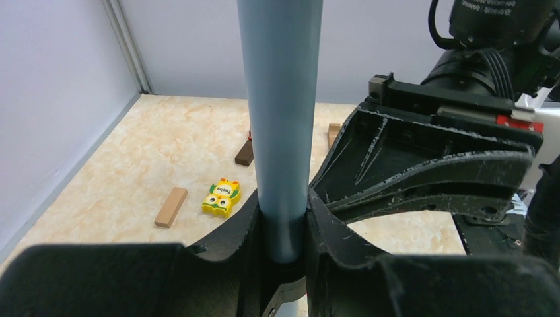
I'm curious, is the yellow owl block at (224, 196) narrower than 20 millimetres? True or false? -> False.
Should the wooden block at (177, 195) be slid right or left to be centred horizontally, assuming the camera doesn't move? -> Right.
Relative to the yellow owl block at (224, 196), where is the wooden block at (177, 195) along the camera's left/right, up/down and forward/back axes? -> Left by 85 millimetres / up by 1 millimetre / forward by 9 millimetres.
